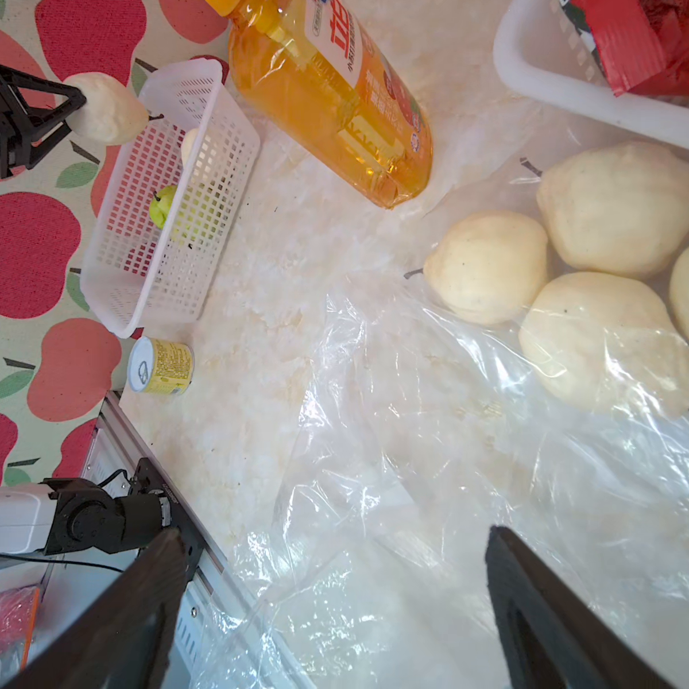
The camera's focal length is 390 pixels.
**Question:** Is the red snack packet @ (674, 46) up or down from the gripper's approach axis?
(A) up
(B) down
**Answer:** (A) up

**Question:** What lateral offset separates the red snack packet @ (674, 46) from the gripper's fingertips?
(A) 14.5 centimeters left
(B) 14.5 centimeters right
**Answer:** (B) 14.5 centimeters right

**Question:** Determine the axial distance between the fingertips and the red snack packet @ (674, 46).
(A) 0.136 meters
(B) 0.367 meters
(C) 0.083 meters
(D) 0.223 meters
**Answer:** (A) 0.136 meters

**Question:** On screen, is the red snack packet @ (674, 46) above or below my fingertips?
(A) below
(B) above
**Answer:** (B) above

